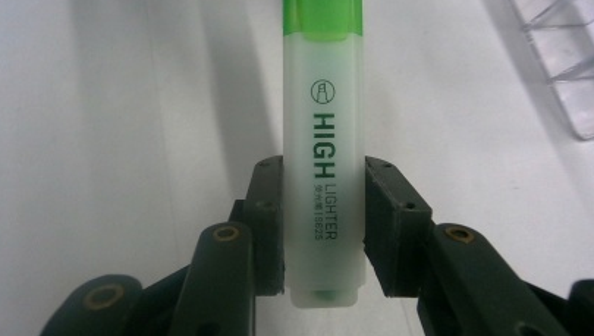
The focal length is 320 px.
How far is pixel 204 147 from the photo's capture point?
14.8cm

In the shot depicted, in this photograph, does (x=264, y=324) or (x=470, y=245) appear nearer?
(x=470, y=245)

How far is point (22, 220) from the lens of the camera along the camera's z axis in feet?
0.406

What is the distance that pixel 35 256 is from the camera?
12.2 centimetres

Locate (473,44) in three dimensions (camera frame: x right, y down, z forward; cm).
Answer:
(11.3, -7.9, 20.4)

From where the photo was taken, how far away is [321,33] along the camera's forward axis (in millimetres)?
79

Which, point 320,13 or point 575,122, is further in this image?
point 575,122

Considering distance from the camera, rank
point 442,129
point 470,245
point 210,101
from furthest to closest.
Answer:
point 442,129
point 210,101
point 470,245

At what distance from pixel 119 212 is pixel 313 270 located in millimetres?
95

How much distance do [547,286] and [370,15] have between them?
0.587 feet

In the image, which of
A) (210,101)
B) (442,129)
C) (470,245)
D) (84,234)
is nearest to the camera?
(470,245)

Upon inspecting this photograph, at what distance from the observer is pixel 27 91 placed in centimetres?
13.7

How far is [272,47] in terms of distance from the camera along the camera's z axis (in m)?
0.171

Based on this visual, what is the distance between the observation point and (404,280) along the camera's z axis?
0.075 meters

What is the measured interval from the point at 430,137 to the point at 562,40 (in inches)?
5.19

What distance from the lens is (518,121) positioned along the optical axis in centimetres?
19.4

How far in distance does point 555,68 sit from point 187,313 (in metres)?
0.261

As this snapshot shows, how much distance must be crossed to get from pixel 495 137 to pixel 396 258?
0.500 ft

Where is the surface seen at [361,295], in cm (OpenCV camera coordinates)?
(2.9, 5.8, 14.5)

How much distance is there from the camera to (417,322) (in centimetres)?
14.7

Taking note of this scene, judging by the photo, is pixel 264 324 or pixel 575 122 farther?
pixel 575 122

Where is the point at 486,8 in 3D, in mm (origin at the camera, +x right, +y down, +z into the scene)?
(130, -110, 217)

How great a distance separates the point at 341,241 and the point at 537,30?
23.3 centimetres
